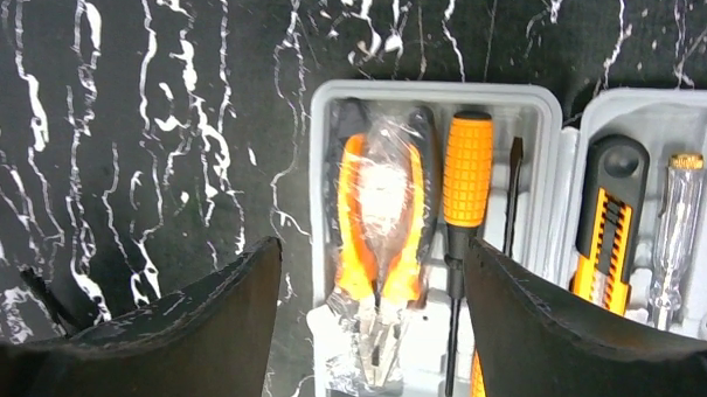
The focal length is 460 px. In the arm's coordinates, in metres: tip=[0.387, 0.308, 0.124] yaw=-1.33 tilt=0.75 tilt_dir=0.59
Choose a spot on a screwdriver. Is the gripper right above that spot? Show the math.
Screwdriver: at (471, 130)
Going straight down, the gripper lands at: (426, 202)
Error right in the image ≈ 0.021 m
Error up in the image ≈ 0.036 m
Image right, in the arm's axes = (cos(yaw), sin(yaw)) = (cos(-1.33), sin(-1.33)) = (0.238, -0.971)
Image up, in the arm's axes = (-sin(yaw), cos(yaw)) = (0.971, 0.238)
Move = error right * image right + error up * image up = 0.021 * (0.238, -0.971) + 0.036 * (0.971, 0.238) = (0.040, -0.012) m
New position = tip + move = (0.387, 0.308) + (0.040, -0.012) = (0.427, 0.296) m
Length of the move = sqrt(0.040^2 + (-0.012)^2) = 0.042 m
Lined up (within 0.02 m)? 0.042 >= 0.02, so no
